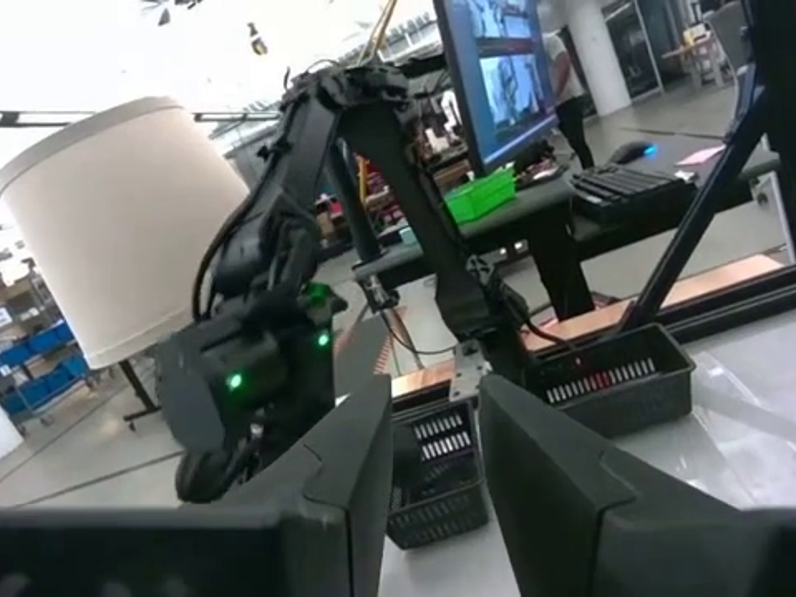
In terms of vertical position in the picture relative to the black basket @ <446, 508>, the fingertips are further up.
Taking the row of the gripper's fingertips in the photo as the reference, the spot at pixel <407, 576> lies below it.
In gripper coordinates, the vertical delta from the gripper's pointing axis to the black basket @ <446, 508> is 27.2cm down.
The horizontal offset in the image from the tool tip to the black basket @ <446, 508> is 4.0cm to the right.
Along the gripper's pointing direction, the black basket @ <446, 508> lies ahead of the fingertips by 28.2cm.
